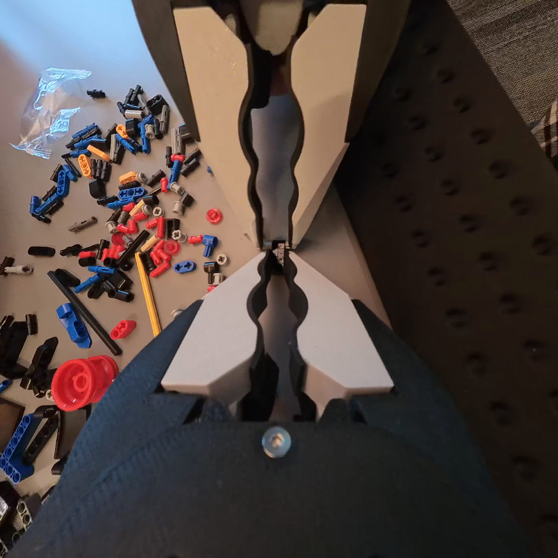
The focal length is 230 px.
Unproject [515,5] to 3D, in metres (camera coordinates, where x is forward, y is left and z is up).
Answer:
(0.879, -0.889, 1.027)

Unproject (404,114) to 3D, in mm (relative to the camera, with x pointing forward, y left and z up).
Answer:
(136, -73, 96)

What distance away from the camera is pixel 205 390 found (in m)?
0.063

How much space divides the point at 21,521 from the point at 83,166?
0.866 ft

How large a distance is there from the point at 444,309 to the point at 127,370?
13.5 cm

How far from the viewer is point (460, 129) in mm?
128

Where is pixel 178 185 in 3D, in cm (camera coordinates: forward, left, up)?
(18.2, 7.8, 7.3)

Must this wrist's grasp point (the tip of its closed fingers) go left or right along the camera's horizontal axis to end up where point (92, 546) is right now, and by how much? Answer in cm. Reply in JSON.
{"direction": "left", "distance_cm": 3.0}

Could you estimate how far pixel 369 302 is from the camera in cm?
14.1

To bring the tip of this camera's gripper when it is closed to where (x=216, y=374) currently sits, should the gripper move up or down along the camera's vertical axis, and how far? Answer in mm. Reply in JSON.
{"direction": "down", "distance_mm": 43}

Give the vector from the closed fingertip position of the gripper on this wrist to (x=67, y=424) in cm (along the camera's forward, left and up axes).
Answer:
(1.2, 14.8, -11.7)

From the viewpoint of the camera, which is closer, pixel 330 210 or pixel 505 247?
pixel 505 247

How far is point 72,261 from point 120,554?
217 mm

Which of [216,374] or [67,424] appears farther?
[67,424]

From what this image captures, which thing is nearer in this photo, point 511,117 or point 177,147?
point 511,117

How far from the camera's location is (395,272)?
126 millimetres

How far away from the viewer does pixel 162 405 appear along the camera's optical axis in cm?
5.9

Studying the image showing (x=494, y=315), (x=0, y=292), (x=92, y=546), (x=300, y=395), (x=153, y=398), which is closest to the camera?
(x=92, y=546)

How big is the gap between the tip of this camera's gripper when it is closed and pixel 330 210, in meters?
0.046

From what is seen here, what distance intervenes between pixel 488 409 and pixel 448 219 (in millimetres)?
92

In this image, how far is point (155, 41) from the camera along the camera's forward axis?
0.285ft

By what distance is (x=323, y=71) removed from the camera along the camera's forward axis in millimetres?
89

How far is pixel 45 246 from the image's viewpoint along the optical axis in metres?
0.193

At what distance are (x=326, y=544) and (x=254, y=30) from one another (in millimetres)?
158

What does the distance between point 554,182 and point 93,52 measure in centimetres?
37.4

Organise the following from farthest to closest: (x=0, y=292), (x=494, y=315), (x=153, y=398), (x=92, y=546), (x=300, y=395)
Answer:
(x=0, y=292) > (x=300, y=395) > (x=494, y=315) > (x=153, y=398) > (x=92, y=546)

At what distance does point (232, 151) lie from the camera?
10.8cm
